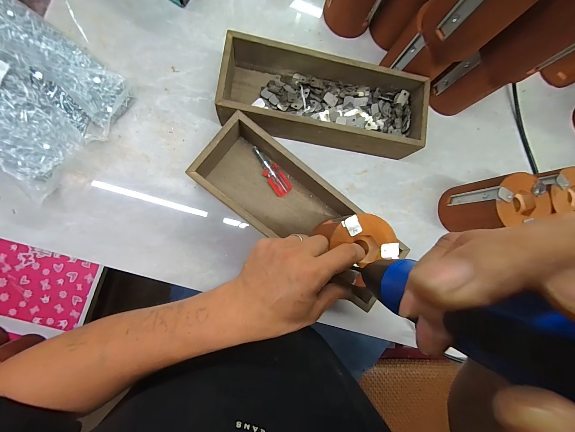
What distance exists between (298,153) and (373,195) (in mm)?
134

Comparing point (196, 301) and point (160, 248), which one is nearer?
point (196, 301)

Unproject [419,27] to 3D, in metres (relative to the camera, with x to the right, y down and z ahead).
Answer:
(0.165, -0.236, 0.315)

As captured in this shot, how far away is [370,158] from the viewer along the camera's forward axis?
39.9 cm

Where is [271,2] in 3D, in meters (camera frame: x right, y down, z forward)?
(-0.026, -0.339, 0.398)

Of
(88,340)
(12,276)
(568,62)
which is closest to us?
(88,340)

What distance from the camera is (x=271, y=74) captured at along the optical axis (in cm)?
37.4

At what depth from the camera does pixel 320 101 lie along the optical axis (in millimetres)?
375

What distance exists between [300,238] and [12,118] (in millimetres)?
378

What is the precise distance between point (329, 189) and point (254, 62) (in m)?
0.211

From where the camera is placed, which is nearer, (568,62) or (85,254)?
(85,254)

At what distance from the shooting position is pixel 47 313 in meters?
0.556

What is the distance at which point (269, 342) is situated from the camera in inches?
10.92

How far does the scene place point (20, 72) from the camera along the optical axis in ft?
0.983

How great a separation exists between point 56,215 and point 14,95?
0.491 ft

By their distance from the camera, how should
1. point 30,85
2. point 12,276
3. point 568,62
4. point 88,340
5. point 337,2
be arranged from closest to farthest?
1. point 88,340
2. point 30,85
3. point 337,2
4. point 568,62
5. point 12,276

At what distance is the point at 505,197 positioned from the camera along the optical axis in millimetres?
310

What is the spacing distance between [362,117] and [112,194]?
368mm

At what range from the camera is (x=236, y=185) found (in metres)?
0.358

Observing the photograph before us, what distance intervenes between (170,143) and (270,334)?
291 millimetres

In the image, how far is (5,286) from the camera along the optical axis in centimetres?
54.7

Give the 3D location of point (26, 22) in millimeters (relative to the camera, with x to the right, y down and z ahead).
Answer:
(-321, -237, 308)
